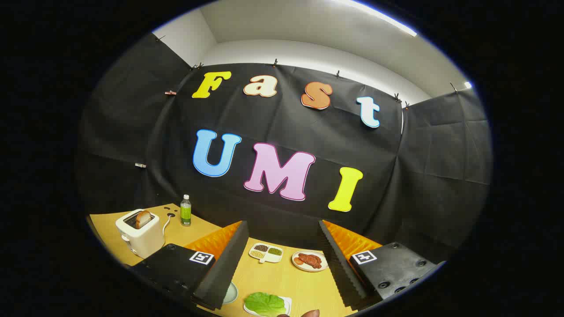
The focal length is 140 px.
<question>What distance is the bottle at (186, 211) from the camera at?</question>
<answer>594 millimeters.</answer>
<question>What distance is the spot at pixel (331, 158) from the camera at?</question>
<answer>802 millimeters.</answer>
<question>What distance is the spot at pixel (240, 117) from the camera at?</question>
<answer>823 millimeters.</answer>
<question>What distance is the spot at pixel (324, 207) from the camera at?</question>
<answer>778 millimeters.</answer>
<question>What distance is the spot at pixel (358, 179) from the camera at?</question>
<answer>792 millimeters.</answer>
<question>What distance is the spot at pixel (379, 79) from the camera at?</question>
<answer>878 millimeters.</answer>
